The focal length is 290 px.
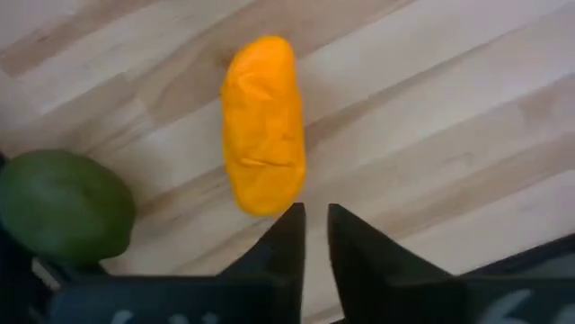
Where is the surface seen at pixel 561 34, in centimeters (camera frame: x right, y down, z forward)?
(17.9, -8.6, 19.0)

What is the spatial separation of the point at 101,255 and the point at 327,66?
7.45 inches

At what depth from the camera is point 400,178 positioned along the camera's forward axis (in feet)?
0.728

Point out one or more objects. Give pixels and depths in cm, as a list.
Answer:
- dark green avocado [62, 206]: 16.7 cm

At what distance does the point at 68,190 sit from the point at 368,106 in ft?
0.645

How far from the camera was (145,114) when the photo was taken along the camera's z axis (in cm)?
19.6

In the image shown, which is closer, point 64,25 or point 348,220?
point 348,220

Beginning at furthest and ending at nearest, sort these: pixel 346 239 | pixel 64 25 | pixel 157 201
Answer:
pixel 157 201 → pixel 64 25 → pixel 346 239

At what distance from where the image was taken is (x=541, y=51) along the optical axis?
193 mm

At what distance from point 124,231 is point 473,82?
257mm

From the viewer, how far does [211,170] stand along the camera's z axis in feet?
0.696

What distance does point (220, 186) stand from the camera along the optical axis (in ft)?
0.711

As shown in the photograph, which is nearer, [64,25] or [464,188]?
[64,25]

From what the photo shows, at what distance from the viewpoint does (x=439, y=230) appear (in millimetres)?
240

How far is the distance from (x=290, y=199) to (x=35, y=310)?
0.711ft

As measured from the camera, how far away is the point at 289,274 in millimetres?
60

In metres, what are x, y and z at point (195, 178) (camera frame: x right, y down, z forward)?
(-0.070, 0.010, 0.214)

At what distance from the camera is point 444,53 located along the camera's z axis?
191 mm
